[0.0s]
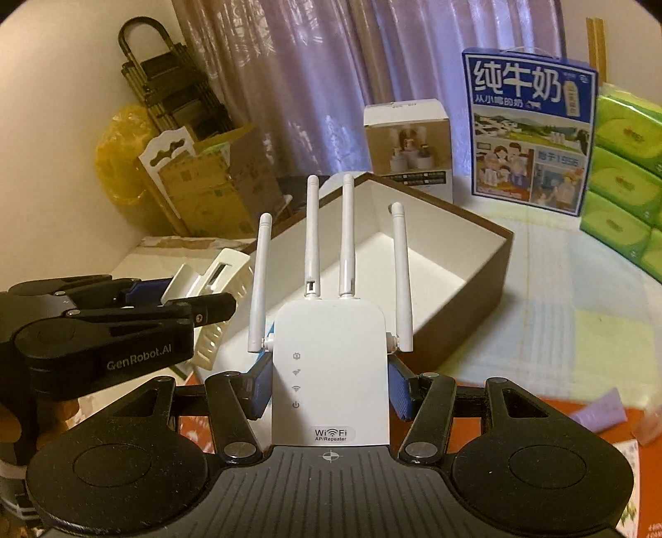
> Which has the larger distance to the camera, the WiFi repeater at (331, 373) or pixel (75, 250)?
Pixel (75, 250)
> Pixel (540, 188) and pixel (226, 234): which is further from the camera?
Pixel (226, 234)
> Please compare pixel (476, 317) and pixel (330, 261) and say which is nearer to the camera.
Pixel (476, 317)
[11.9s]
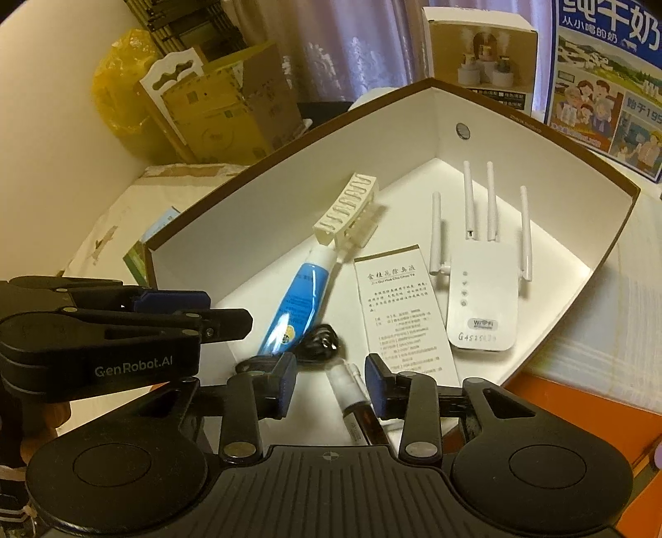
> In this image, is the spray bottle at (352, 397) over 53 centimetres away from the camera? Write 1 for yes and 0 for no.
0
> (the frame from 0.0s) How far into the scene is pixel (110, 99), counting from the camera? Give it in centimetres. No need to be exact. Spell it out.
One hundred four centimetres
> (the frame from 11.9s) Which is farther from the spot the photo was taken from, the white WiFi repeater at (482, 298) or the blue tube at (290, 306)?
The blue tube
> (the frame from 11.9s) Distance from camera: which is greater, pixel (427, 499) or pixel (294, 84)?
Pixel (294, 84)
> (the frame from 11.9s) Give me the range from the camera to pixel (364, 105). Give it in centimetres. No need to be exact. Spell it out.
Twenty-six centimetres
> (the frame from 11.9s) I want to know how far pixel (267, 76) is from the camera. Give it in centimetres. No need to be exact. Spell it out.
Eighty-five centimetres
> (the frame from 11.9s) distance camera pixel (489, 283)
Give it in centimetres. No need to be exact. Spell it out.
Twenty-one centimetres
